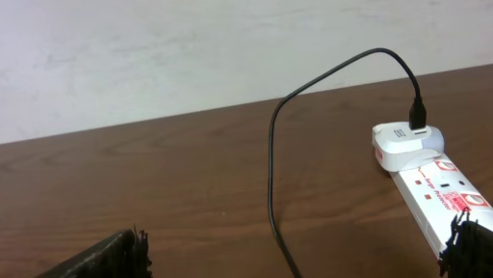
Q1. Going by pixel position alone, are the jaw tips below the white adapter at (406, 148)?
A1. yes

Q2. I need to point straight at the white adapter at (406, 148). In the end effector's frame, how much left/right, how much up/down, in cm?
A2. right 12.6 cm, down 7.7 cm

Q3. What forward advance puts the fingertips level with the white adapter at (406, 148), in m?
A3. about 0.236 m

